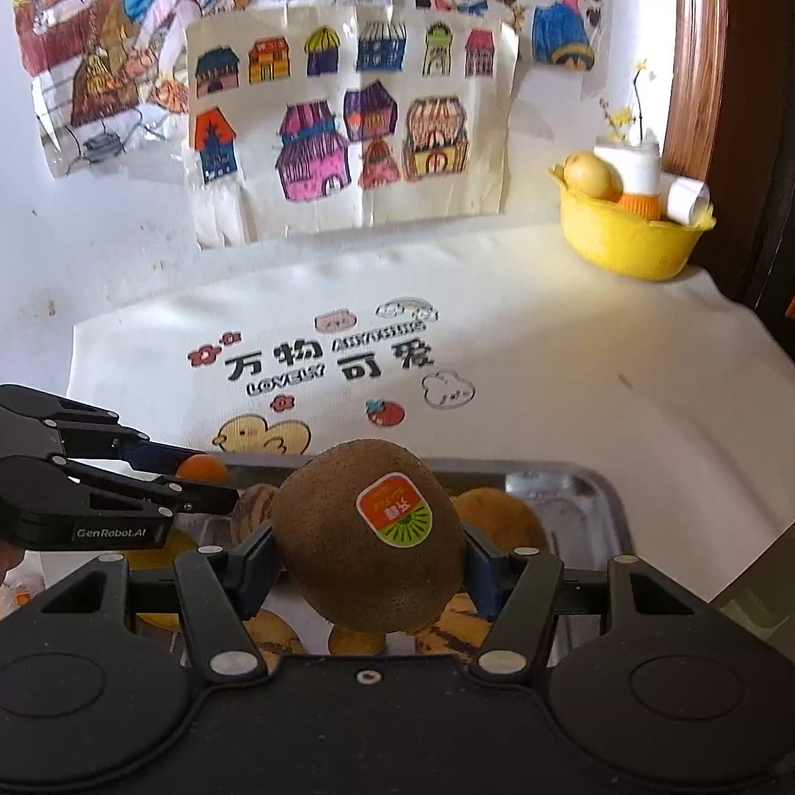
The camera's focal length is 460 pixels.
What's the actual width across the sticker? [cm]
Roughly 1.5 centimetres.
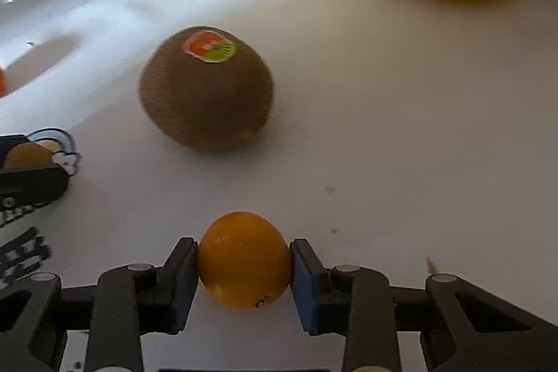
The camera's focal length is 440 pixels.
What's the actual width across the large kiwi? [cm]
Roughly 6.1 centimetres.
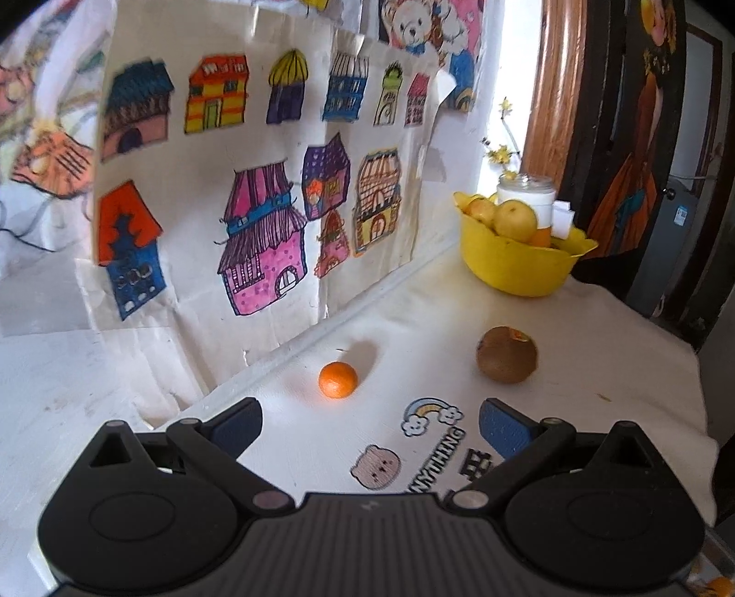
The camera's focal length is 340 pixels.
What's the actual width across the small orange tangerine? [cm]
Roughly 3.5 centimetres.
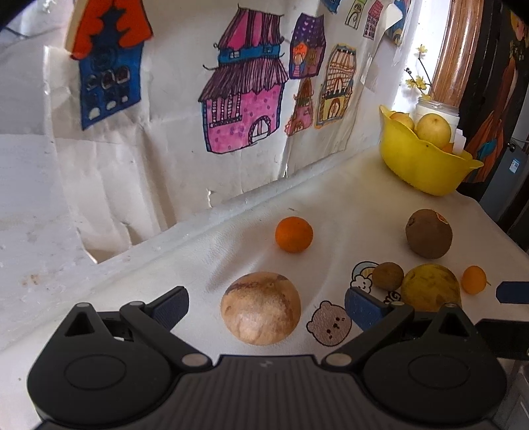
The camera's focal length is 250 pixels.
What's the actual width across the round tan mottled fruit located at (x=260, y=308)? [cm]
Roughly 5.0 centimetres.
